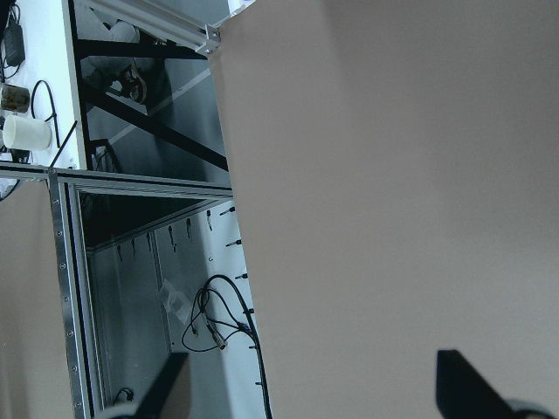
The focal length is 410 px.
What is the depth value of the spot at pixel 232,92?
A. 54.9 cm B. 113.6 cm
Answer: A
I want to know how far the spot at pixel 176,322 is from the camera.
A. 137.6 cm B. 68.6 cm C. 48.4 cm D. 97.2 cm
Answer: A
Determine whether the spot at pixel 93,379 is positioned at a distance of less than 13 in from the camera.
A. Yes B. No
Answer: B
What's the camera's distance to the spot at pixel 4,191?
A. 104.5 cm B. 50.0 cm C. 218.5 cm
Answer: A
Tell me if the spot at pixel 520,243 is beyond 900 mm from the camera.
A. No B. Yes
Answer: A
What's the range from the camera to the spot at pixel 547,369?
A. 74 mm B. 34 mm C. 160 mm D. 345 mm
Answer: D
